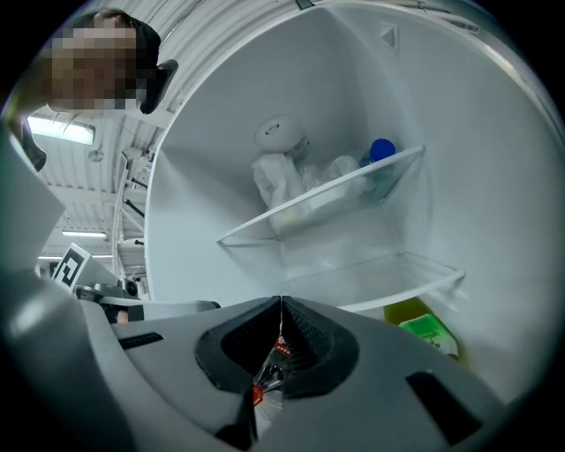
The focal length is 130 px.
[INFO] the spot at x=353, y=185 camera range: 23.0 cm
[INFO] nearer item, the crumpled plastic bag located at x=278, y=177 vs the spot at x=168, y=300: the spot at x=168, y=300
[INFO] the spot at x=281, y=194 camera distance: 33.5 cm
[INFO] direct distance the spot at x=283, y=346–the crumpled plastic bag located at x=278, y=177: 40.2 cm
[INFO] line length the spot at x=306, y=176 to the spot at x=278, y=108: 16.2 cm
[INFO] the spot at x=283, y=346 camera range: 24.2 cm
